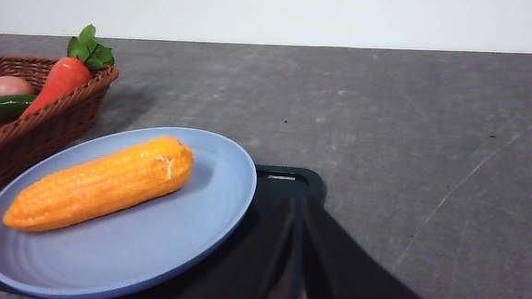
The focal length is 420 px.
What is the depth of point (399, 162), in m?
0.406
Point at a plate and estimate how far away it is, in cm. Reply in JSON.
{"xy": [120, 253], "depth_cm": 30.1}
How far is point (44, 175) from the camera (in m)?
0.348
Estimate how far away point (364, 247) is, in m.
0.307
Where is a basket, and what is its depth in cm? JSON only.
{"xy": [23, 141], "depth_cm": 37.4}
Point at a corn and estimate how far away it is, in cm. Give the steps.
Position in the image: (149, 169)
Opposite edges: (89, 161), (106, 213)
Apparent size = sqrt((106 - 89)**2 + (213 - 161)**2) = 55 px
Real size ~ 4.3 cm
Distance from the camera = focal length * real size / apparent size = 420 * 4.3 / 55 = 32.8 cm
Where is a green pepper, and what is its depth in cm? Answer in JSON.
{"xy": [8, 106], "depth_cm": 45.7}
